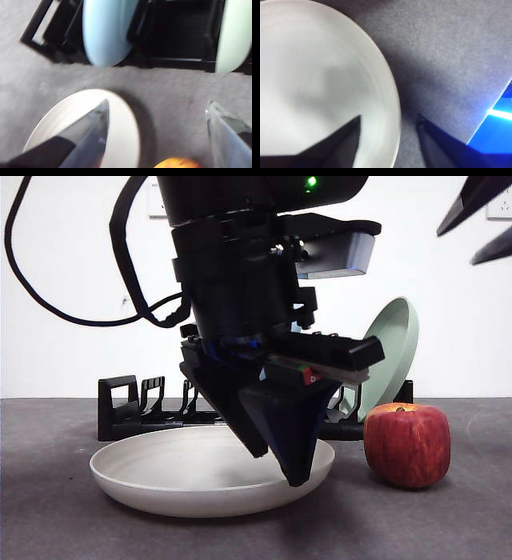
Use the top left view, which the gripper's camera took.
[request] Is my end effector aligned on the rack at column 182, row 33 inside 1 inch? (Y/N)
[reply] N
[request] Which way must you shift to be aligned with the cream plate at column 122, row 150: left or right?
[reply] left
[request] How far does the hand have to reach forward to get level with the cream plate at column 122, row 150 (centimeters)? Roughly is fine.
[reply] 18
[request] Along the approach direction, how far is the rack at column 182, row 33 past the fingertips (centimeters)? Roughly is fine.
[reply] 29
